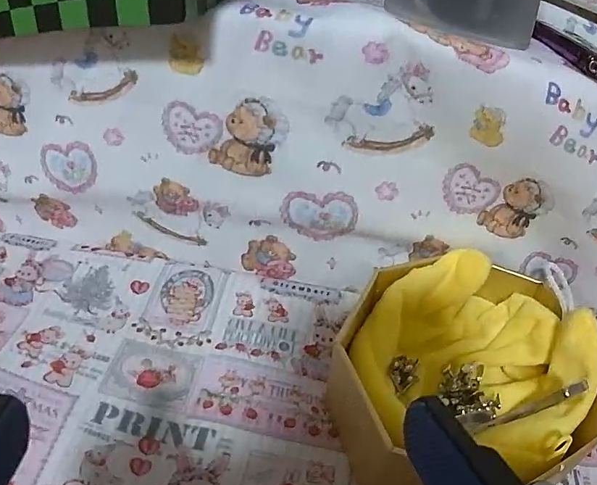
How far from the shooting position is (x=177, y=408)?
17.3 cm

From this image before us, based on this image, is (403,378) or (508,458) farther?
(403,378)

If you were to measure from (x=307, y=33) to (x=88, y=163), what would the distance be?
126 mm

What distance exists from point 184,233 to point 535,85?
18.6 cm

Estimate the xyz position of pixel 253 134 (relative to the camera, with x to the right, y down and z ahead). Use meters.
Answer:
(-0.019, -0.047, 0.190)

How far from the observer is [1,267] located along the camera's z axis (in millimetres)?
222

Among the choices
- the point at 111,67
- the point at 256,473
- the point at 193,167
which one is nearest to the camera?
the point at 256,473

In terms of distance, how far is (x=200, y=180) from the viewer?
0.675 ft

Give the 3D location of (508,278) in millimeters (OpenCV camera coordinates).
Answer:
(106, 16, 205)

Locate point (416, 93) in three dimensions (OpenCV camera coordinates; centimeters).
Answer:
(5.0, -6.1, 17.2)

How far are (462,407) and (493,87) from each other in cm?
13.0

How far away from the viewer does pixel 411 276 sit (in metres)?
0.201

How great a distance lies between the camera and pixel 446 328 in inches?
7.99

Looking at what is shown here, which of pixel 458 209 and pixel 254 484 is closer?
pixel 254 484

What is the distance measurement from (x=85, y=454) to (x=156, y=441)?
0.030 m

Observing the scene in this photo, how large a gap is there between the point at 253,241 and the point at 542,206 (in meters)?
0.147

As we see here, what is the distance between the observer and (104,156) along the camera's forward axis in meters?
0.202

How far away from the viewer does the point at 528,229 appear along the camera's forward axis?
202 millimetres

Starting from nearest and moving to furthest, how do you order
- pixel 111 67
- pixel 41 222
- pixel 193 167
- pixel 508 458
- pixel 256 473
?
pixel 508 458 → pixel 256 473 → pixel 111 67 → pixel 193 167 → pixel 41 222

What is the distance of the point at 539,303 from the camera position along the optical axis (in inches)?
7.55

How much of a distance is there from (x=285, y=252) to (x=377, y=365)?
84mm

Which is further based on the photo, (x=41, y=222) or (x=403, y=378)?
(x=41, y=222)

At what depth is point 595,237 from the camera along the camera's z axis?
0.617 ft
